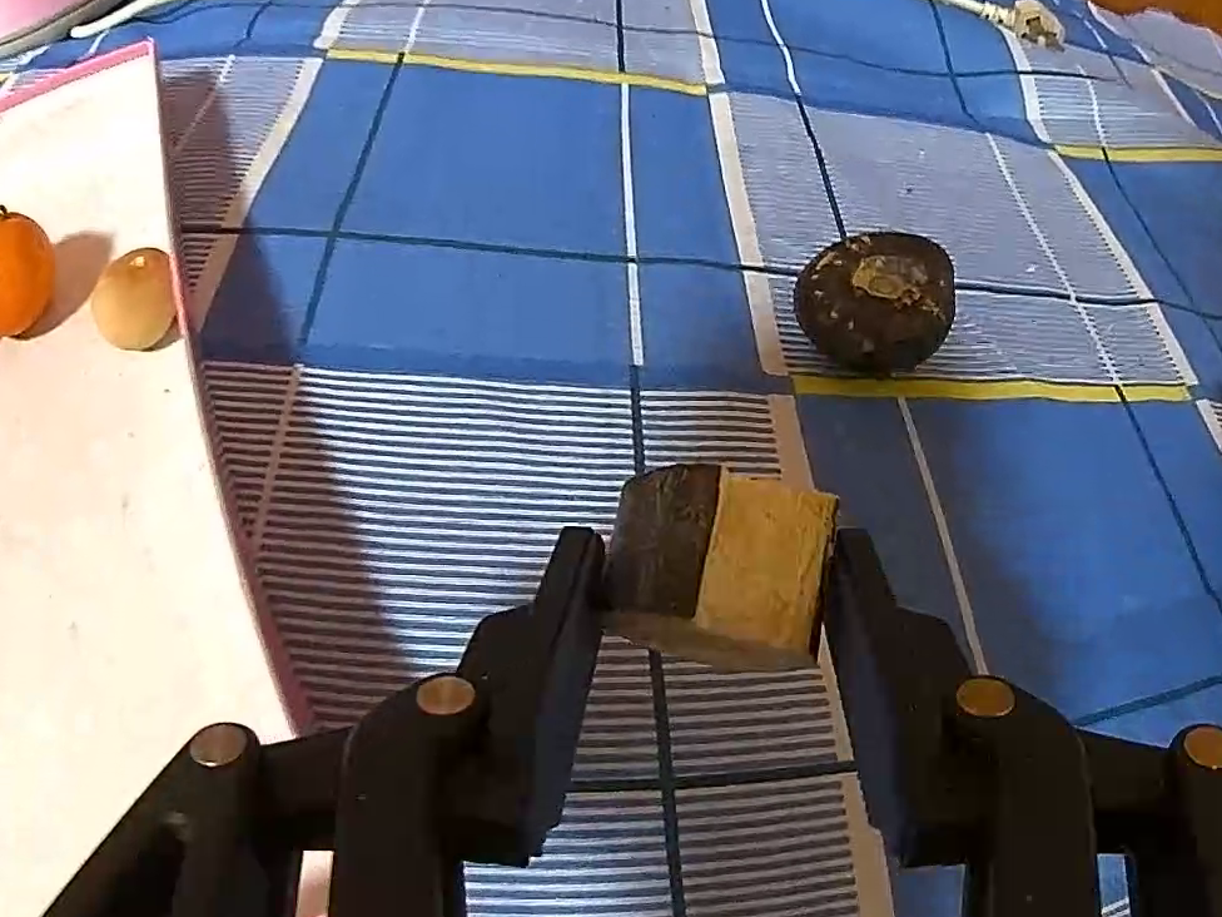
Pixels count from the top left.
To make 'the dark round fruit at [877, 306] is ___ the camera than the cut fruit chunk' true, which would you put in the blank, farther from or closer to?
farther from
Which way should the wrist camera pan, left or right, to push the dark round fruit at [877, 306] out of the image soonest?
left
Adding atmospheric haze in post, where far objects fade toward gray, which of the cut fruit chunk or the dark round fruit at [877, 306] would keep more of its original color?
the cut fruit chunk
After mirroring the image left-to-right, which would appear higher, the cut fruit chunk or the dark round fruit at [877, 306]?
the dark round fruit
